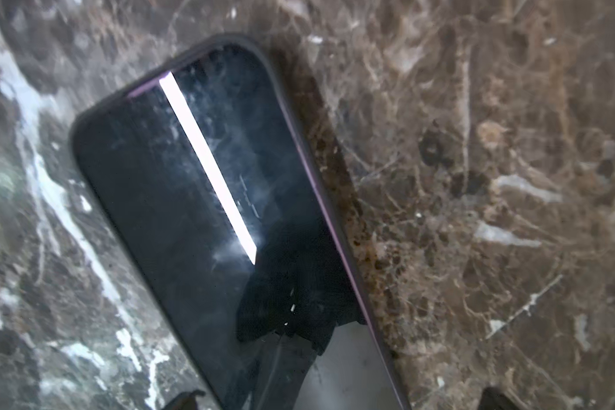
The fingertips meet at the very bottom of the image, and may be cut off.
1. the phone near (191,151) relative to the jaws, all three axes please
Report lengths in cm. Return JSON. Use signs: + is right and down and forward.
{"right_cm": -4.4, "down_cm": -6.9, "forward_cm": 3.1}
